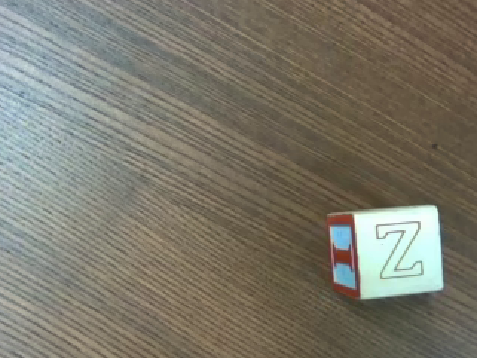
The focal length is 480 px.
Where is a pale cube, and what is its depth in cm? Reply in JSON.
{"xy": [385, 239], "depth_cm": 16.3}
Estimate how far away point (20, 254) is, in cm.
18.2
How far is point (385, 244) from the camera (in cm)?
16.3
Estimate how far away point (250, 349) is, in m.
0.19
